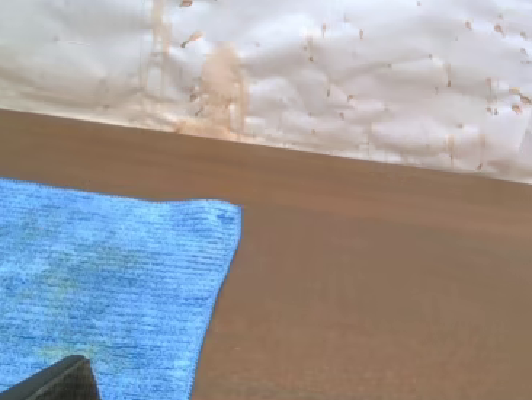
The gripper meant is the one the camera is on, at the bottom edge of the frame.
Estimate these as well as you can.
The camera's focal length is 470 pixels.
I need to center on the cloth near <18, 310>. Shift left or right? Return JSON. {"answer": "left"}
